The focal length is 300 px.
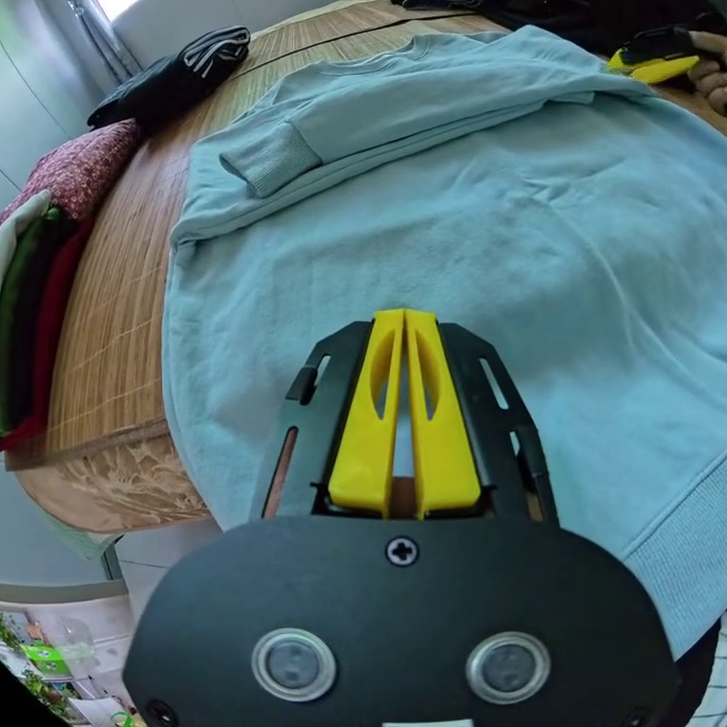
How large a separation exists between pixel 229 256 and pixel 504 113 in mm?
376

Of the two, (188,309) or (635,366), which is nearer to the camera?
(635,366)

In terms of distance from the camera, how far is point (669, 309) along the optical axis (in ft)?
0.57

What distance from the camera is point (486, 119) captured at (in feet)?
0.84

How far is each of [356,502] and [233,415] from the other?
0.727 ft

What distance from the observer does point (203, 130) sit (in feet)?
1.68

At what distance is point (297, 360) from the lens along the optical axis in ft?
0.82

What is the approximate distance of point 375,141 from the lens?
27.7 centimetres

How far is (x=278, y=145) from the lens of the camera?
28.4 cm

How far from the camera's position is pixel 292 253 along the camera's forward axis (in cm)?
28.6

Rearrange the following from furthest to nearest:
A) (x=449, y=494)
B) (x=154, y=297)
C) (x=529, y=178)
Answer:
(x=154, y=297), (x=529, y=178), (x=449, y=494)

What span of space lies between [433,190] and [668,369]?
0.28 meters

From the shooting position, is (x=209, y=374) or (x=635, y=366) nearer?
(x=635, y=366)

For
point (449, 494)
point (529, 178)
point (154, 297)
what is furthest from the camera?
point (154, 297)

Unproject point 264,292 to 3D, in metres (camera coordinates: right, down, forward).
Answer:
(-0.098, -0.067, 0.280)

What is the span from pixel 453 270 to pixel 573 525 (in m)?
0.22

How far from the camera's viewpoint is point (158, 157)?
1.799ft

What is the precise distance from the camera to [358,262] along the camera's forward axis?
0.26 metres

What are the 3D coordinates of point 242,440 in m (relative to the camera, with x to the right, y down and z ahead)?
(-0.106, 0.069, 0.249)

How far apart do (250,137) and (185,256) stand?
9.85 inches

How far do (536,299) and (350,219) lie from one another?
196 millimetres

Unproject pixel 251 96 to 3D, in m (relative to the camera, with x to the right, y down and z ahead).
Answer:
(-0.299, -0.620, 0.507)

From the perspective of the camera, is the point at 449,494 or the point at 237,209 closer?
the point at 449,494
